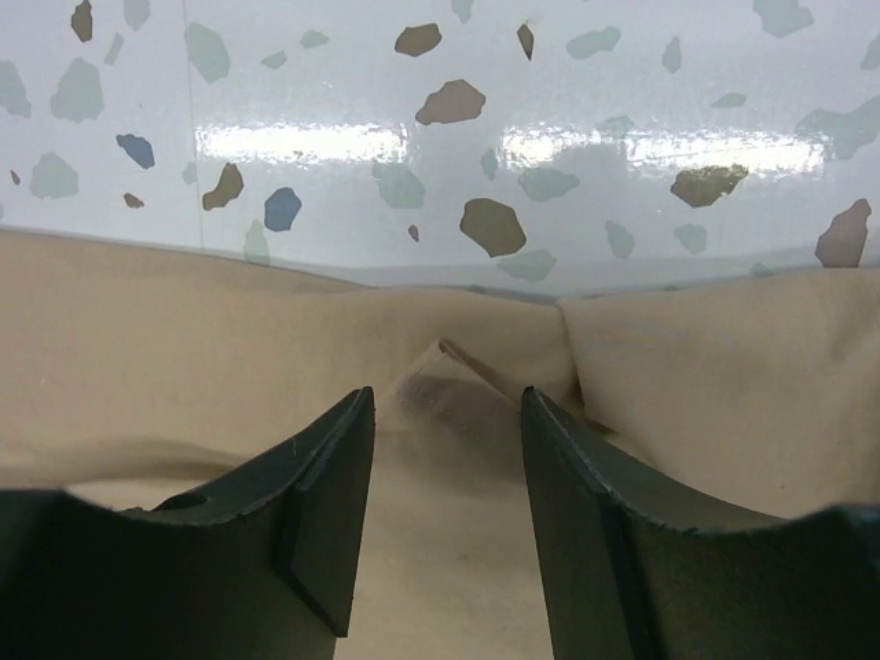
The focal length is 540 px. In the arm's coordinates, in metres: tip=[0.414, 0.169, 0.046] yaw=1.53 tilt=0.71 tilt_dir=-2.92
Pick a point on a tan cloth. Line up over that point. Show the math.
Tan cloth: pixel (157, 367)
Where the gripper would land: (458, 386)
Offset right in the picture ≈ -0.121 m
Offset up in the picture ≈ -0.005 m (as if seen from straight overhead; perspective puts the point's pixel above the landing spot)
Picture right, in the arm's axes = (cos(yaw), sin(yaw)) = (cos(1.53), sin(1.53)) = (0.041, 0.999)
Picture up, in the arm's axes = (-sin(yaw), cos(yaw)) = (-0.999, 0.041)
Move = offset right × picture right + offset up × picture up = -0.121 × (0.041, 0.999) + (-0.005) × (-0.999, 0.041) = (0.000, -0.121) m
New position = tip + move = (0.414, 0.169) + (0.000, -0.121) = (0.414, 0.048) m
Distance to move = √(0.000² + (-0.121)²) = 0.121 m
Already lined up (within 0.02 m)? 0.121 ≥ 0.02, so no
